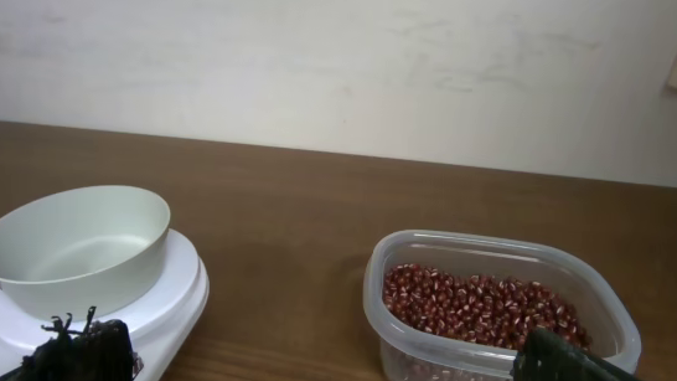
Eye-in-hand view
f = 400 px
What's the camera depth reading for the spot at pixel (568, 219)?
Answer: about 49.4 centimeters
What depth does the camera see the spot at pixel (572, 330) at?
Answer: about 26.7 centimeters
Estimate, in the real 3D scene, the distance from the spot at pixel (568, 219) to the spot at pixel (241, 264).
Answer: about 39.2 centimeters
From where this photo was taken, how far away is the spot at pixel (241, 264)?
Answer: about 38.3 centimeters
